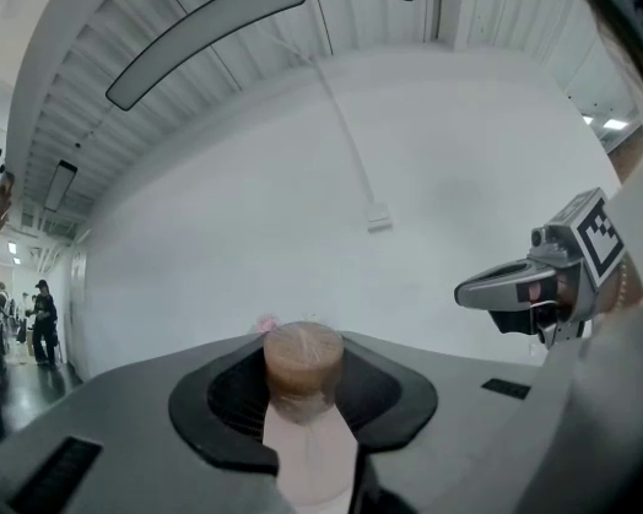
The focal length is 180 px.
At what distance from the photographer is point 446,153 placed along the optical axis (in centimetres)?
65.1

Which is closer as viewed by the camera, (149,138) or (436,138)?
(436,138)

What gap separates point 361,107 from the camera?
0.769 metres

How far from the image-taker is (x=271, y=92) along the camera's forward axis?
3.073 feet

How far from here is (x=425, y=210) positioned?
644 millimetres

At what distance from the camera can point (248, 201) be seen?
82.0 cm

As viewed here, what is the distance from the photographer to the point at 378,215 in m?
0.634

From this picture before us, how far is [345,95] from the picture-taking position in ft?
2.631

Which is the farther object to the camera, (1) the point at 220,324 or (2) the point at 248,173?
(2) the point at 248,173

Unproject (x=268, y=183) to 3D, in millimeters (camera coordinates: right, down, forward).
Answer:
(-251, -350, 811)

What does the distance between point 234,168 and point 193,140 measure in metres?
0.653

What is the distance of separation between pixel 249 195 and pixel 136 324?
122.2 centimetres

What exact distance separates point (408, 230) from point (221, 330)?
886mm

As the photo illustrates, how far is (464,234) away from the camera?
23.64 inches

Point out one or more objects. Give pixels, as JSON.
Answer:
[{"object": "brown cap", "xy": [303, 357]}]

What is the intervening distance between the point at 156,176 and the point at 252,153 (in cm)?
102.0

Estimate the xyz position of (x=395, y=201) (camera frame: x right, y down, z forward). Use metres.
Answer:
(0.287, -0.207, 0.672)

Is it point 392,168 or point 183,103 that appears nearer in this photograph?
point 392,168
